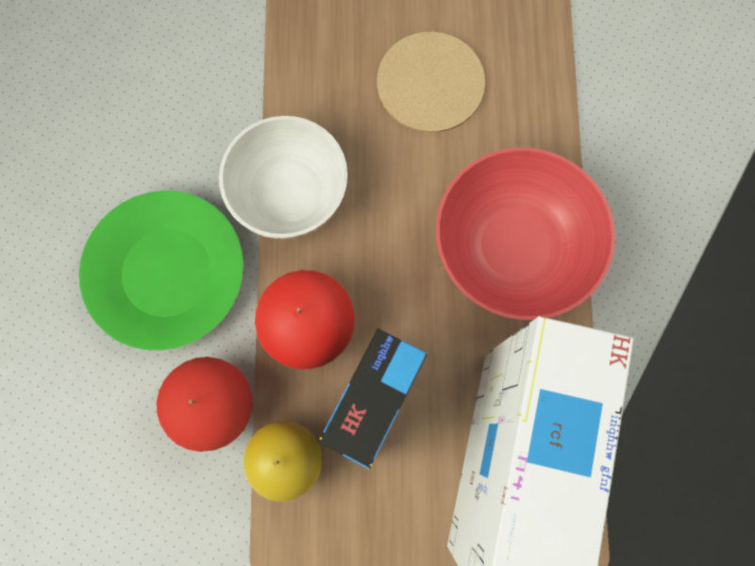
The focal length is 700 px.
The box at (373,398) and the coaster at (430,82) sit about 339 mm from each other.
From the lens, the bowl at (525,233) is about 627 mm away.
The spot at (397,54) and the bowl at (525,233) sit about 211 mm from each other.
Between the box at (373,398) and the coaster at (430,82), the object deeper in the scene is the coaster.
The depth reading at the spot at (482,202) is 626 mm.
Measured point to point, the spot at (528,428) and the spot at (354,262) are 279 mm apart.
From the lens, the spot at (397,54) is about 664 mm away.
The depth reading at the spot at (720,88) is 662 mm.
